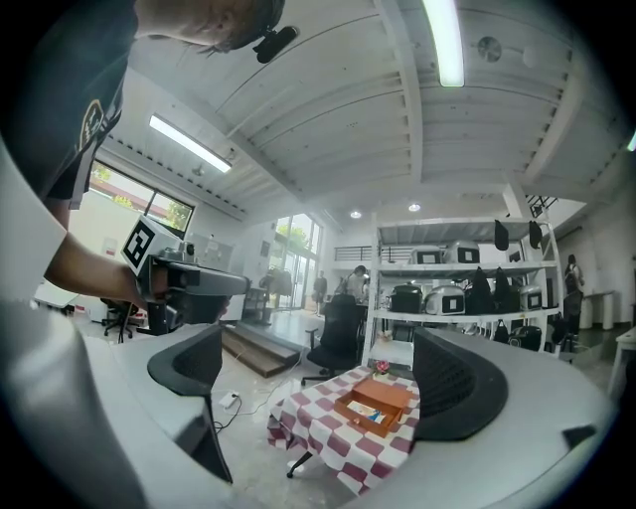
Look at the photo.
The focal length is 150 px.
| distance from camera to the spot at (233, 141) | 1.417 metres |
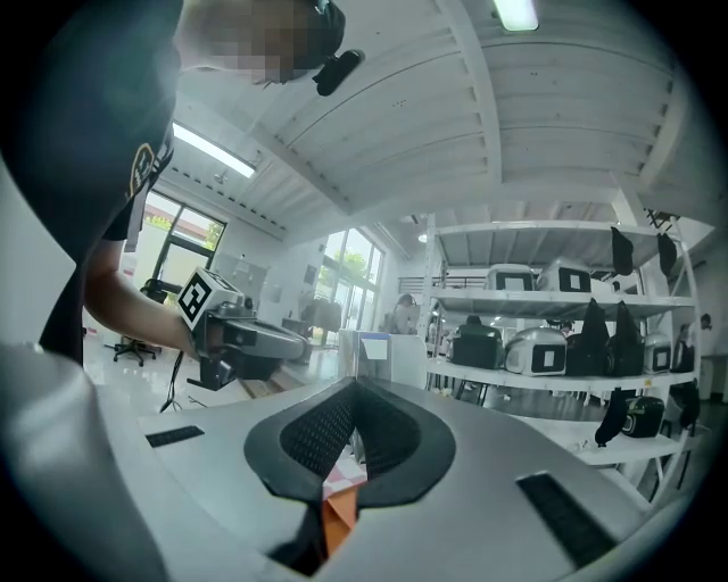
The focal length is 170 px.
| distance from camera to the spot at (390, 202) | 2.063 metres |
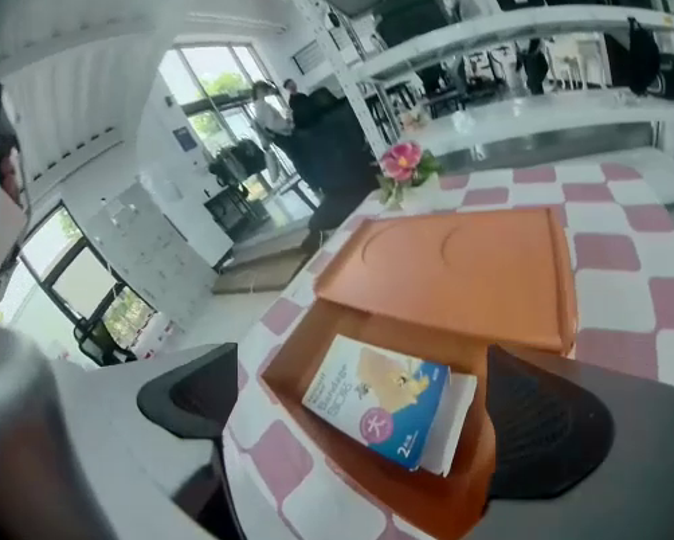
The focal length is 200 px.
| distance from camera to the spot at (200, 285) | 2.627 metres |
